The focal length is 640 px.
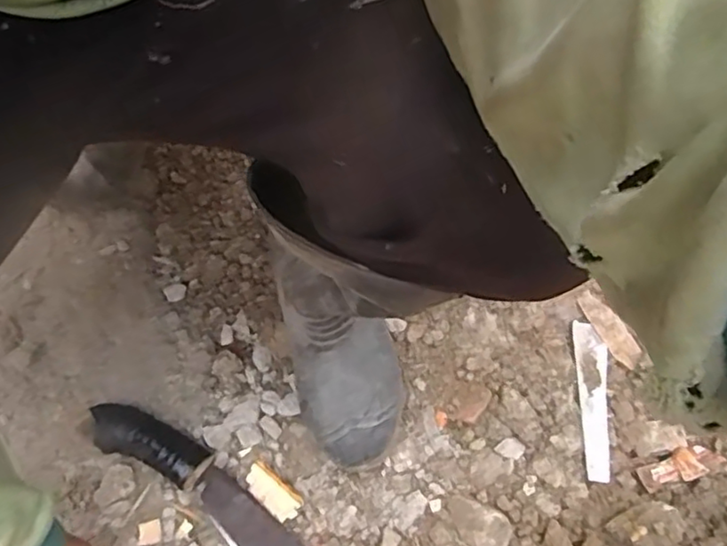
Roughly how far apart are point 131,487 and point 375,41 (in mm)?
528

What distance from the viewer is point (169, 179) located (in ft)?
2.412

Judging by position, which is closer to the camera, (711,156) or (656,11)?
(711,156)

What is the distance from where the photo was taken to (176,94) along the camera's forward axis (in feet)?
1.243

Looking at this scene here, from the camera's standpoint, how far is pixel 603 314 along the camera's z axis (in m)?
0.676

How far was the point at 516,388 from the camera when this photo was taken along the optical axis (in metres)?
0.644

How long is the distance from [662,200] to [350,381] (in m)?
0.539

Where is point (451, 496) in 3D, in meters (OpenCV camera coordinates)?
(0.086, 0.216, 0.615)

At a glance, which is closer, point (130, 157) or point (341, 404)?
point (341, 404)

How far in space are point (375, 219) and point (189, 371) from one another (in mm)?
473

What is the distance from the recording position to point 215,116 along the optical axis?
1.210 ft

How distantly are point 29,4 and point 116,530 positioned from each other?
0.480 meters

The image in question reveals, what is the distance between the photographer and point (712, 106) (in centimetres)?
9.8

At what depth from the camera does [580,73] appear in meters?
0.131

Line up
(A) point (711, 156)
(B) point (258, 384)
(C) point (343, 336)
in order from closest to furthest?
(A) point (711, 156), (C) point (343, 336), (B) point (258, 384)

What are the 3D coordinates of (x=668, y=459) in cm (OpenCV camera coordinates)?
(29.6, 18.0, 61.7)

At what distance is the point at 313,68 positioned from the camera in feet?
0.917

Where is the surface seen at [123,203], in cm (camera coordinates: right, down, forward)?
(-27.2, -7.9, 72.2)

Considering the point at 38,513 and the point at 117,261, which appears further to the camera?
the point at 117,261

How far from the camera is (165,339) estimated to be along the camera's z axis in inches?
26.88

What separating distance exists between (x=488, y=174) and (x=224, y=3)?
0.673ft

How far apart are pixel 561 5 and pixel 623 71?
0.092 ft

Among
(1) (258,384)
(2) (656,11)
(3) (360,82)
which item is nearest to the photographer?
(2) (656,11)
